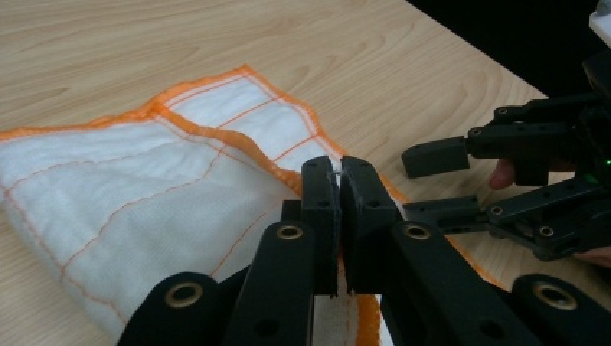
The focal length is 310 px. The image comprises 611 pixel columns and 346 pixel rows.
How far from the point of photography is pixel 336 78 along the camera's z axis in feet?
0.899

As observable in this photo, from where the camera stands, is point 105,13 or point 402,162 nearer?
point 402,162

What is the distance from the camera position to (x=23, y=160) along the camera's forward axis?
0.532 ft

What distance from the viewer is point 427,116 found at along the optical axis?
27.3 cm

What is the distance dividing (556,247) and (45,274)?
0.234 meters

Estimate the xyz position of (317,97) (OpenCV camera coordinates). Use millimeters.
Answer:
(10, -62, 254)

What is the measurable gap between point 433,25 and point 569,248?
0.325 meters

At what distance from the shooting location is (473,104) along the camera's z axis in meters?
0.302

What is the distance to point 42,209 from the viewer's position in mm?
147

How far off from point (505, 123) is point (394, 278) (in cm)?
17.3

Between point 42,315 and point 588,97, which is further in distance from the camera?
point 588,97

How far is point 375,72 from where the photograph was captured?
0.292 meters

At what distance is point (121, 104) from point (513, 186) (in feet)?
0.968

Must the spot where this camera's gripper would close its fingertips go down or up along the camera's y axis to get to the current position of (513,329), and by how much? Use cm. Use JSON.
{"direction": "down", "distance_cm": 1.6}

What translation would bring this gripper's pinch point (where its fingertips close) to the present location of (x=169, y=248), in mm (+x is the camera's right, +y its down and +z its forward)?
(-76, 29, 38)

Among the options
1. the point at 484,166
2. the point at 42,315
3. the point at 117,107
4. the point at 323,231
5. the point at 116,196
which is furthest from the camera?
the point at 484,166

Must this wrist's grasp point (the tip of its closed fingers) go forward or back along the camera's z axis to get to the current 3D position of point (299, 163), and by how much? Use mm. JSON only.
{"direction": "forward", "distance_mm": 96}

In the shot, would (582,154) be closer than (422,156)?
Yes

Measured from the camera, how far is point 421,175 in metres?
0.220

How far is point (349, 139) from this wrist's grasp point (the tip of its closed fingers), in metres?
0.128

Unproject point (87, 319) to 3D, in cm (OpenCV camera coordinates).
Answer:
(-9.5, 6.3, 13.5)

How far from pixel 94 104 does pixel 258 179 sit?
11.9 cm

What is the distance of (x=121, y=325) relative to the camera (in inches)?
4.91

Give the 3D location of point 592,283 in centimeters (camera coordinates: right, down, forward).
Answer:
(19.4, 7.4, 21.0)

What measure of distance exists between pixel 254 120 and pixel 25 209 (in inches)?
5.30

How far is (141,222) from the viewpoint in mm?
155

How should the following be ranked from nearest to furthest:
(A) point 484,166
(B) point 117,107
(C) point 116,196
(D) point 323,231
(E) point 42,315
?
(D) point 323,231
(E) point 42,315
(C) point 116,196
(B) point 117,107
(A) point 484,166
